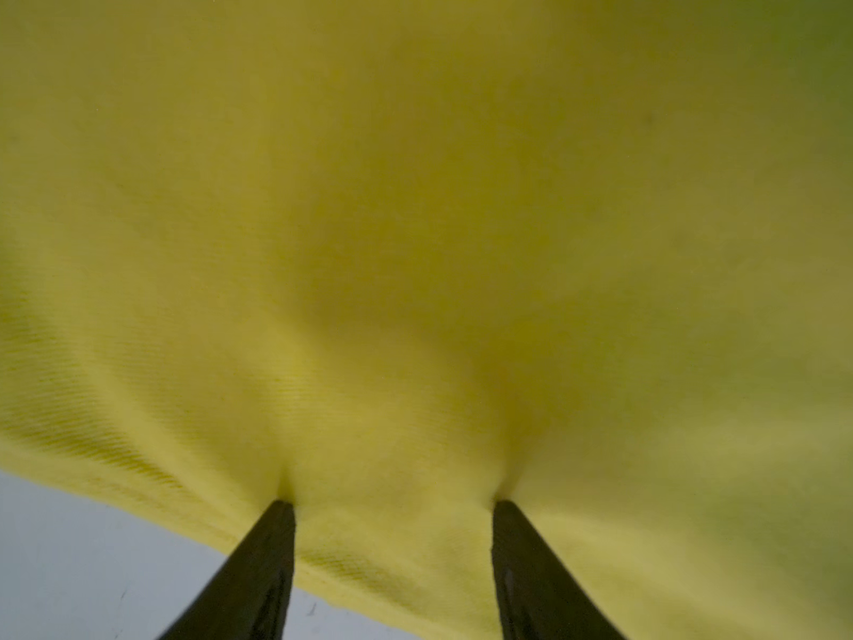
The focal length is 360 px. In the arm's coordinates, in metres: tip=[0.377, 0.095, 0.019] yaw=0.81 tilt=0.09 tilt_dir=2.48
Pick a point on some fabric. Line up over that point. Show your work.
Fabric: pixel (386, 263)
Going straight down, the gripper lands at: (391, 505)
Error right in the picture ≈ -0.001 m
Error up in the picture ≈ 0.064 m
Picture right, in the arm's axes = (cos(yaw), sin(yaw)) = (cos(0.81), sin(0.81)) = (0.689, 0.724)
Picture up, in the arm's axes = (-sin(yaw), cos(yaw)) = (-0.724, 0.689)
Move = error right × picture right + error up × picture up = -0.001 × (0.689, 0.724) + 0.064 × (-0.724, 0.689) = (-0.047, 0.043) m
New position = tip + move = (0.377, 0.095) + (-0.047, 0.043) = (0.330, 0.138) m
Distance to move = √((-0.047)² + 0.043²) = 0.064 m
Lined up before moving (within 0.02 m)? 0.064 ≥ 0.02, so no
